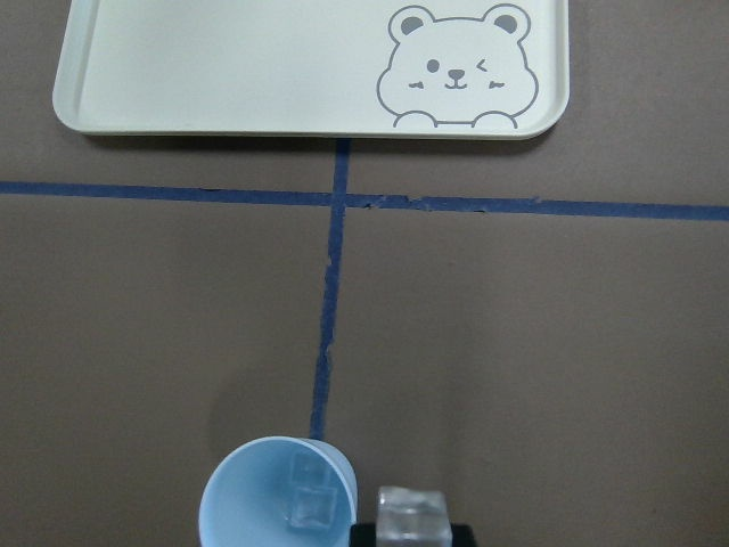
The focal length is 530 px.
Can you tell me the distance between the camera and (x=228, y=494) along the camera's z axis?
0.906 feet

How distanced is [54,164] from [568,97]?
38.0cm

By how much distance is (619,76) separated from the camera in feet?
1.186

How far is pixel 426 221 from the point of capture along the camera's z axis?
356 millimetres

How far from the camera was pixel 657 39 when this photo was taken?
0.364 metres

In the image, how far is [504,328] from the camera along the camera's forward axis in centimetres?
33.6

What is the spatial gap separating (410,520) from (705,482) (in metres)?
0.249

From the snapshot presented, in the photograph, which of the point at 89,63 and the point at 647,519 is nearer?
the point at 647,519

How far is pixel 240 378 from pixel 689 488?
28.1 centimetres

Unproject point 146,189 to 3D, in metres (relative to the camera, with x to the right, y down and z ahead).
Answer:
(-0.161, -0.060, 0.385)

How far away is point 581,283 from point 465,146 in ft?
0.393

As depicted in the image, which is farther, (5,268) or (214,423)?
(5,268)

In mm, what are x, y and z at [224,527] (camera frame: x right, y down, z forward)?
(-73, 132, 272)

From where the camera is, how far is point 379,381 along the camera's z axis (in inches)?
13.34

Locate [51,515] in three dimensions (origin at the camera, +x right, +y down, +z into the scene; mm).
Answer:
(-207, 161, 346)

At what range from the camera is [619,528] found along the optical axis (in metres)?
0.306

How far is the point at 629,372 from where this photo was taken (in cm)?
32.3

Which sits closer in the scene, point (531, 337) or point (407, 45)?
point (531, 337)

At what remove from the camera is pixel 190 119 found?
1.283 ft

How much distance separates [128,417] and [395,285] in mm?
200

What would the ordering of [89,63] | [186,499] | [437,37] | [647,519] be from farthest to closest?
1. [89,63]
2. [437,37]
3. [186,499]
4. [647,519]

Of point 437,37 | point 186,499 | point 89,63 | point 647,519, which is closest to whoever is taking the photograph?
point 647,519

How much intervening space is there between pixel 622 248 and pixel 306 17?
0.922 ft
